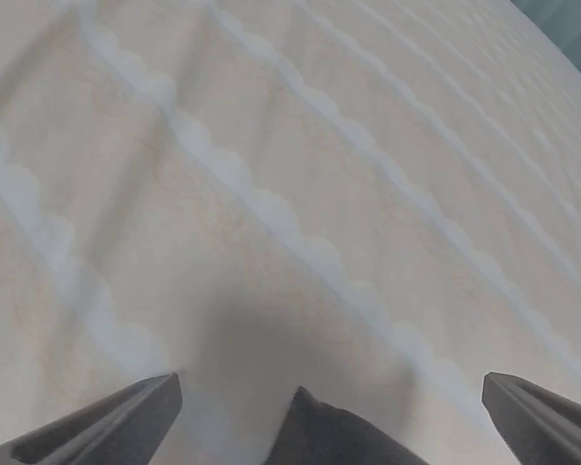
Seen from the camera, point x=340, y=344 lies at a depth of 0.131 m.
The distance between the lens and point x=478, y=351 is 0.152 m.
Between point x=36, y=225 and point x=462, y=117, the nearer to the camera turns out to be point x=36, y=225.
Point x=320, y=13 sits 0.238 m from the camera.
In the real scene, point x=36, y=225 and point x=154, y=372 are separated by 0.071 m, point to point.
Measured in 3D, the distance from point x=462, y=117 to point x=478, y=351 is 0.190 m.
